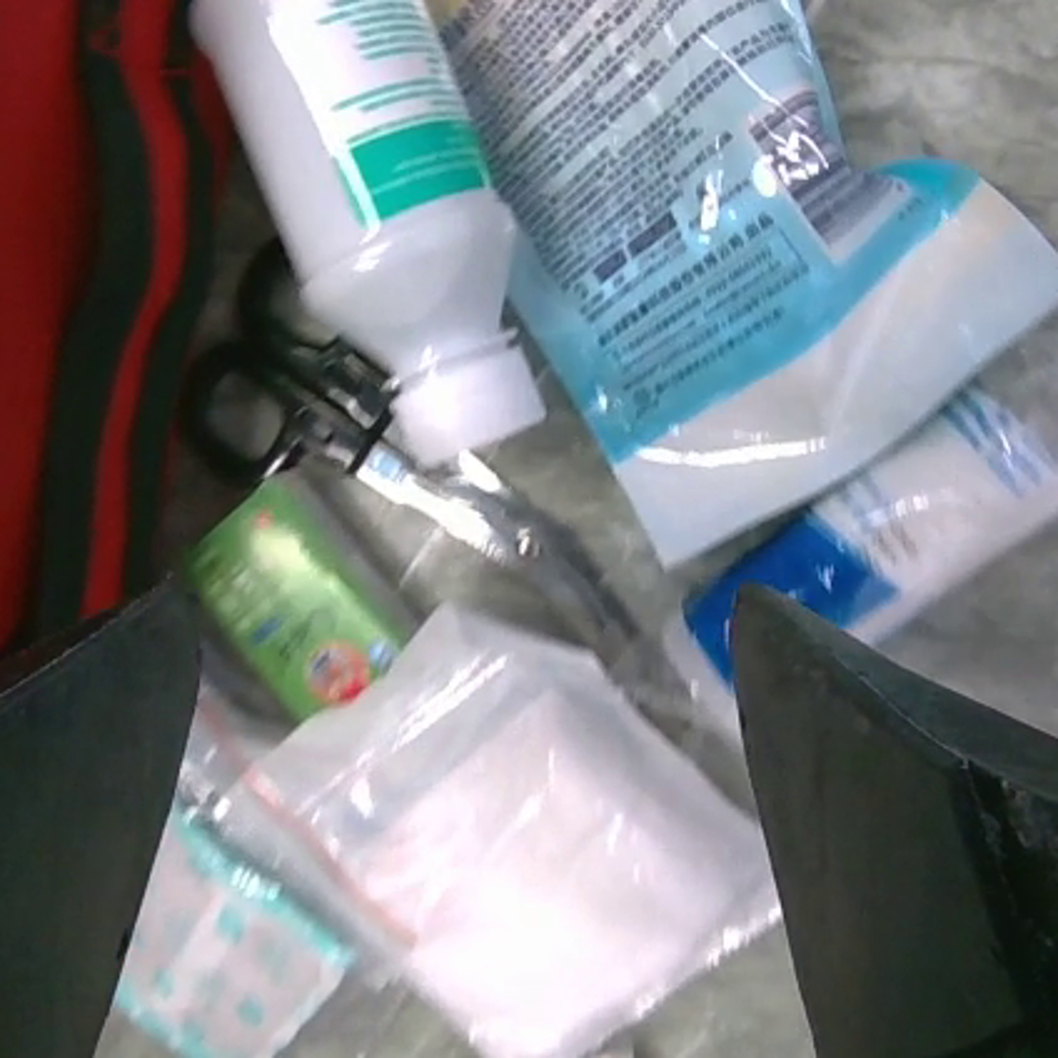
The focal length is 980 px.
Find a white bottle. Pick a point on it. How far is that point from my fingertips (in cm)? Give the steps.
Where the fingertips would meet: at (463, 606), depth ≈ 14.9 cm
White bottle: at (315, 33), depth ≈ 17.5 cm
Ahead = object depth − fingertip depth = 17.5 − 14.9 = 2.6 cm
Right of the fingertips ≈ -2.8 cm
Down from the fingertips ≈ -9.9 cm
Straight-line distance = √(ahead² + right² + down²) = √(2.6² + (-2.8)² + (-9.9)²) = 10.6 cm
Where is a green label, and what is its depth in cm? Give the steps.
Position in the image: (275, 582)
Opposite edges: (223, 524), (368, 686)
Size in pixels = √((368 − 223)² + (686 − 524)²) = 217 px
Actual size ≈ 5.1 cm
Depth = focal length × actual size ÷ size in pixels = 980 × 5.1 ÷ 217 = 23.0 cm
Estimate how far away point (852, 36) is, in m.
0.20
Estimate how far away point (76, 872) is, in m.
0.11
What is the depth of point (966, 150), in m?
0.20
